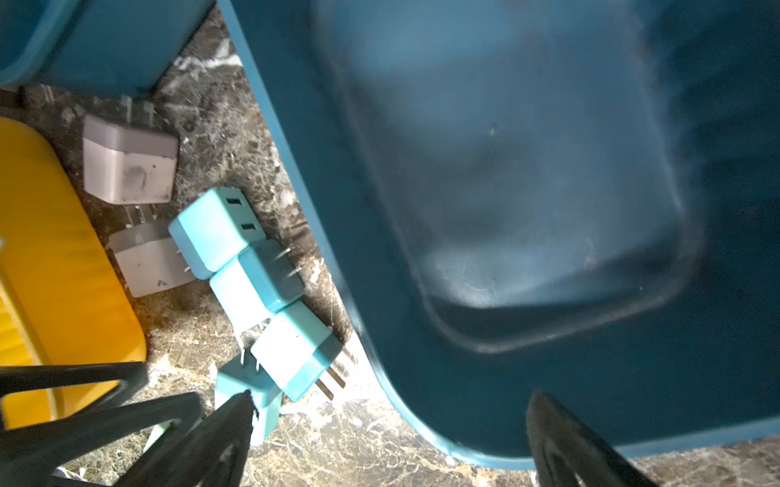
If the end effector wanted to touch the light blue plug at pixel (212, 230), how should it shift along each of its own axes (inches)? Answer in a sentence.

It needs 4.3 inches left, 0.8 inches up and 3.6 inches forward.

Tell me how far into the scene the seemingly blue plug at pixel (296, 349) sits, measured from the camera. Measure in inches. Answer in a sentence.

The seemingly blue plug at pixel (296, 349) sits about 6.6 inches away.

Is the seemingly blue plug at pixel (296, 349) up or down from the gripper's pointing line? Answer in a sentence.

In the gripper frame, the vertical direction toward the seemingly blue plug at pixel (296, 349) is down.

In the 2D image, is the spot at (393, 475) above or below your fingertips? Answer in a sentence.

The spot at (393, 475) appears below the fingertips in the 2D image.

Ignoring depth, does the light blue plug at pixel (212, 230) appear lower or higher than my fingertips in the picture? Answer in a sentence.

The light blue plug at pixel (212, 230) is higher in the picture.

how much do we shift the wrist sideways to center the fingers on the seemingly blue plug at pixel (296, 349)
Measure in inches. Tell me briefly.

Estimate: 2.2 inches left.

